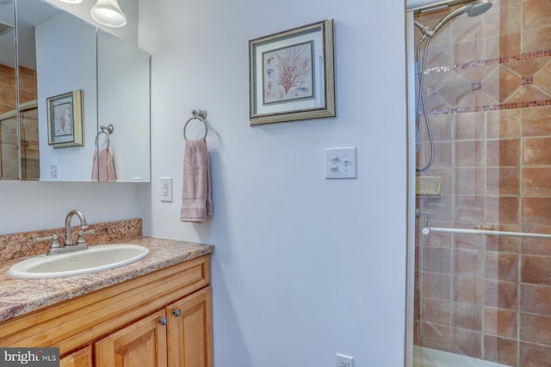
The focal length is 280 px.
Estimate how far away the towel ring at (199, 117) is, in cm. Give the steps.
Opposite edges: (203, 109), (203, 137)
Actual size ≈ 14.3 cm
Size in the image = 137 - 109 = 28 px
Depth = focal length * actual size / size in the image = 280 * 14.3 / 28 = 143.0 cm
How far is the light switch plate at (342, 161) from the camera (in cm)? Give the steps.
Opposite edges: (341, 147), (341, 178)
Actual size ≈ 12.4 cm
Size in the image = 178 - 147 = 31 px
Depth = focal length * actual size / size in the image = 280 * 12.4 / 31 = 112.0 cm
